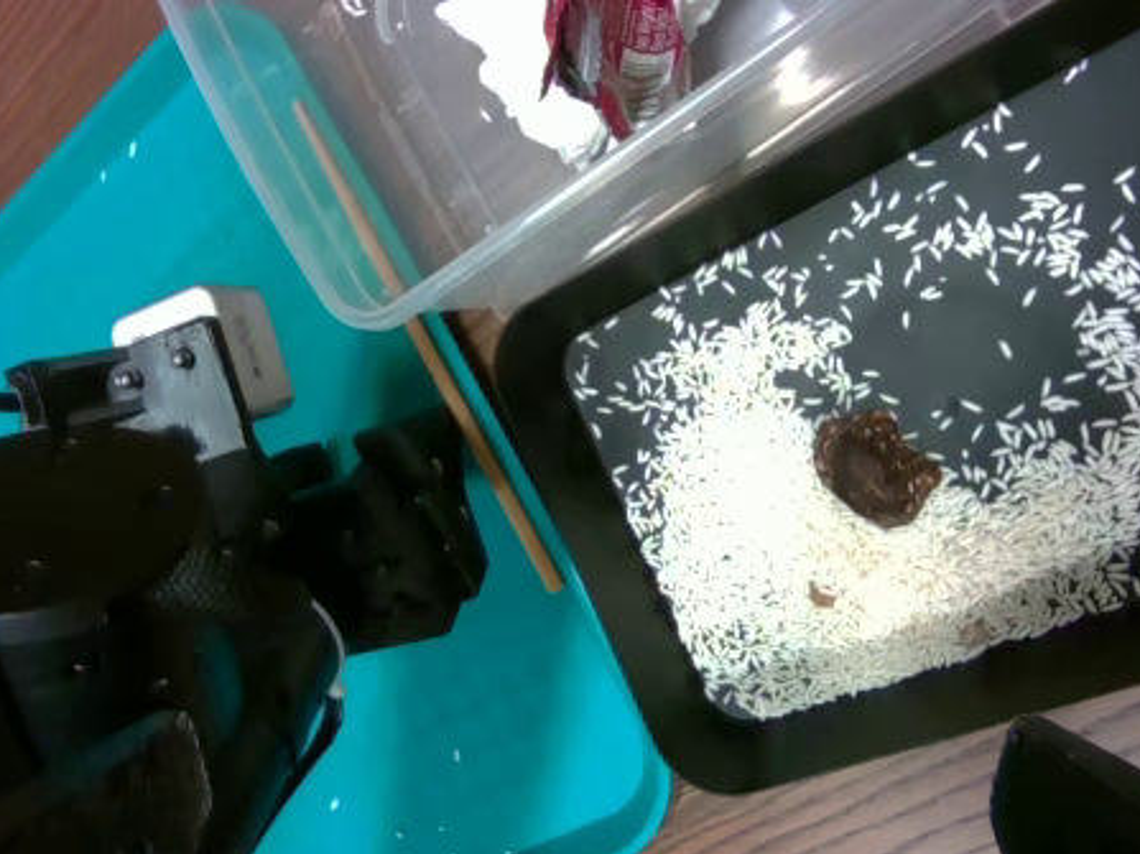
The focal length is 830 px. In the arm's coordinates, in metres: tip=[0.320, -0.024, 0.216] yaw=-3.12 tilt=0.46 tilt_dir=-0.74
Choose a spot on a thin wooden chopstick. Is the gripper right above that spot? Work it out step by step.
Thin wooden chopstick: at (531, 539)
Spot straight below the gripper: (804, 485)
Offset right in the image ≈ -0.107 m
Offset up in the image ≈ -0.028 m
Image right, in the arm's axes = (cos(yaw), sin(yaw)) = (cos(-3.12), sin(-3.12)) = (-1.000, -0.022)
Image up, in the arm's axes = (-sin(yaw), cos(yaw)) = (0.022, -1.000)
Move = offset right × image right + offset up × image up = -0.107 × (-1.000, -0.022) + (-0.028) × (0.022, -1.000) = (0.106, 0.030) m
New position = tip + move = (0.320, -0.024) + (0.106, 0.030) = (0.426, 0.006) m
Length of the move = √(0.106² + 0.030²) = 0.110 m
Lined up (within 0.02 m)? 0.110 ≥ 0.02, so no
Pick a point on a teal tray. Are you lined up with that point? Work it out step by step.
Teal tray: at (133, 220)
Spot straight below the gripper: (804, 485)
Offset right in the image ≈ -0.326 m
Offset up in the image ≈ 0.113 m
Image right, in the arm's axes = (cos(yaw), sin(yaw)) = (cos(-3.12), sin(-3.12)) = (-1.000, -0.022)
Image up, in the arm's axes = (-sin(yaw), cos(yaw)) = (0.022, -1.000)
Move = offset right × image right + offset up × image up = -0.326 × (-1.000, -0.022) + 0.113 × (0.022, -1.000) = (0.328, -0.106) m
New position = tip + move = (0.320, -0.024) + (0.328, -0.106) = (0.648, -0.130) m
Length of the move = √(0.328² + (-0.106)²) = 0.345 m
Lined up (within 0.02 m)? 0.345 ≥ 0.02, so no
